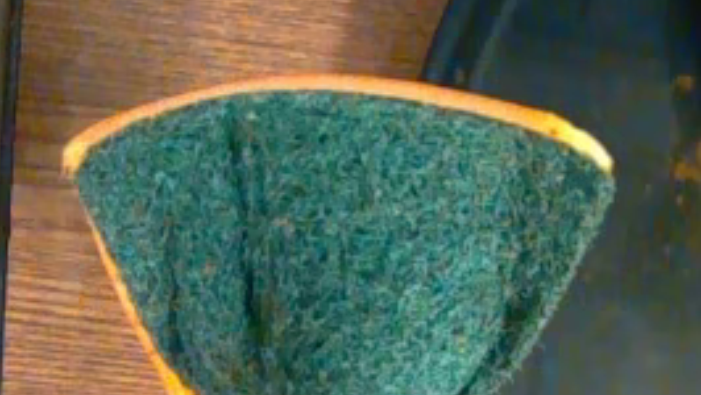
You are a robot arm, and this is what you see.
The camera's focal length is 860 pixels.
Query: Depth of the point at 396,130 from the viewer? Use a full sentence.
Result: The camera is separated from the point at 396,130 by 9.1cm.
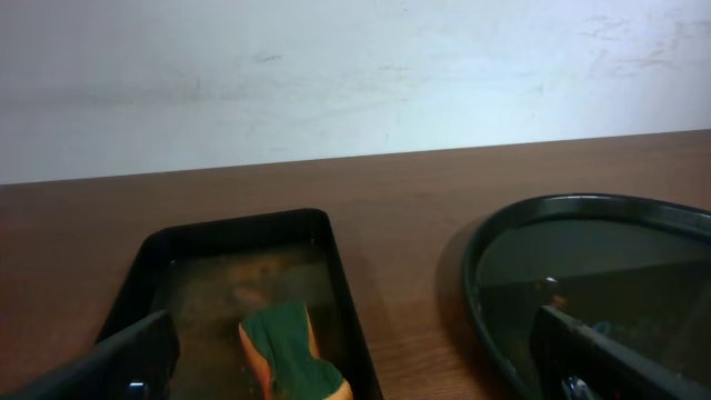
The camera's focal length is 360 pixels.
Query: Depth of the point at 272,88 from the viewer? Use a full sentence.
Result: The camera is separated from the point at 272,88 by 55.0cm.
